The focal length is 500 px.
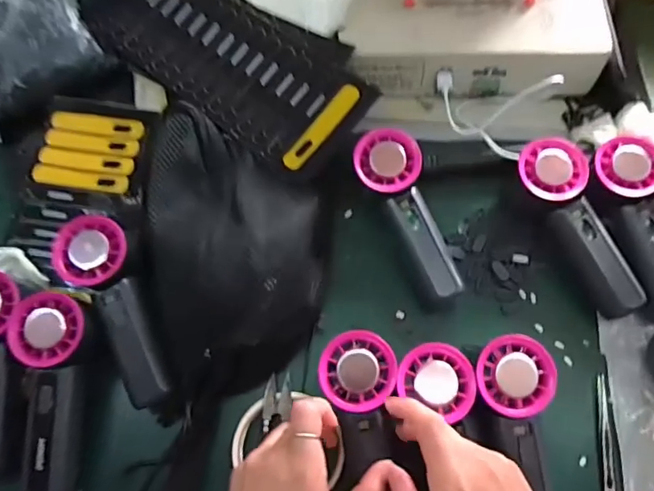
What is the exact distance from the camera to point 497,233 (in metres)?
0.446

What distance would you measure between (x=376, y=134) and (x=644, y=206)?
0.764 ft

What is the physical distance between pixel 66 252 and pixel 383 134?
278mm

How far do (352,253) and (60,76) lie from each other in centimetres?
33.2

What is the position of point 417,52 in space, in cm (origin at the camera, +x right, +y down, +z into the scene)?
(8.6, -17.9, 47.3)

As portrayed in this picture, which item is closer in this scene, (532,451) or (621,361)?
(532,451)

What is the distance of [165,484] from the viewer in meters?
0.378

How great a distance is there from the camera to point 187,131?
0.454 metres

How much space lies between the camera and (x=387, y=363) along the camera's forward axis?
14.23 inches

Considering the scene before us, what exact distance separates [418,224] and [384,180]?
47mm

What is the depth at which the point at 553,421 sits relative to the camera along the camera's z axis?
387mm

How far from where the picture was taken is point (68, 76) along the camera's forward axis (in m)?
0.505

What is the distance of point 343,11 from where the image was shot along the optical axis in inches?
18.52

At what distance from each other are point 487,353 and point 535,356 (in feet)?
0.117

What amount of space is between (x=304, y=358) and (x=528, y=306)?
201mm

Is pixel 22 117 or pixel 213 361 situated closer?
pixel 213 361

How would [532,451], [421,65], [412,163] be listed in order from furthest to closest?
[421,65] > [412,163] > [532,451]

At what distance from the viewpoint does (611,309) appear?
397 millimetres

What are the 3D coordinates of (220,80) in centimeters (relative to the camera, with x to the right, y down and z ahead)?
(-9.9, -15.4, 48.2)

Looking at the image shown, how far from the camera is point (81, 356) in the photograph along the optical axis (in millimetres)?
388

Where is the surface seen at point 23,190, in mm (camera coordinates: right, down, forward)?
(-291, -52, 495)

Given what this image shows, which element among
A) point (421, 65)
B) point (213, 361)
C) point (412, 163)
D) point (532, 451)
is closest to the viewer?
point (532, 451)

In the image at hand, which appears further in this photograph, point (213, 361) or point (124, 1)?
point (124, 1)
